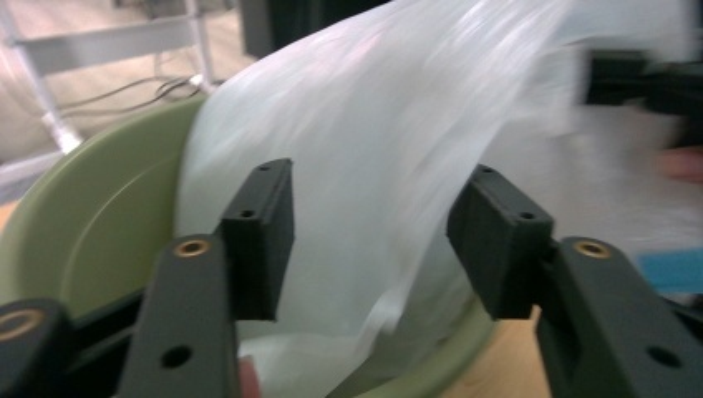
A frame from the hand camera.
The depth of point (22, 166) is 137.6 centimetres.
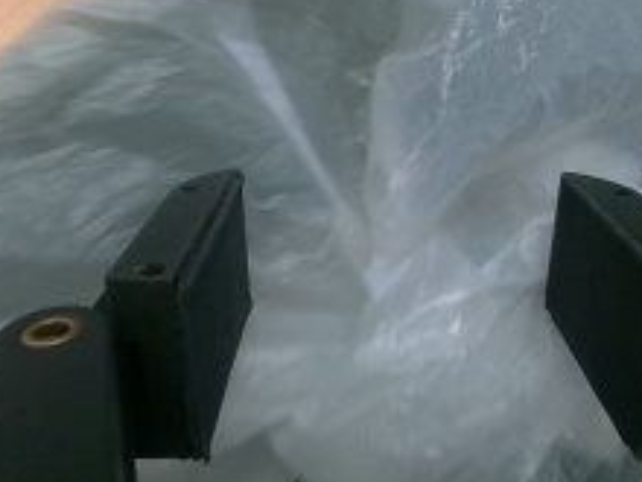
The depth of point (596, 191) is 10.0 centimetres.
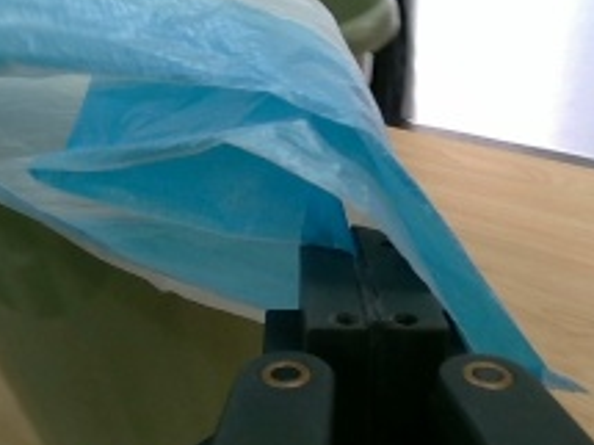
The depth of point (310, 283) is 9.1 centimetres.
